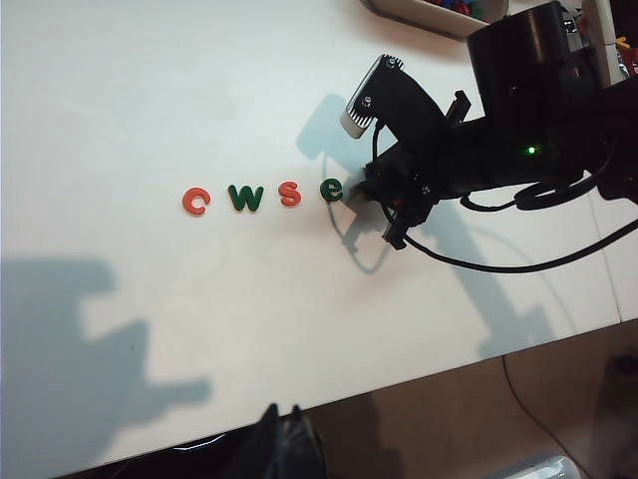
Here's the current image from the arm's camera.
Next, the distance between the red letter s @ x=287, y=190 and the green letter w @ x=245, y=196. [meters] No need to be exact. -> 0.04 metres.
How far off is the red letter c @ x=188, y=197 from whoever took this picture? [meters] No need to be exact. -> 0.40 metres.
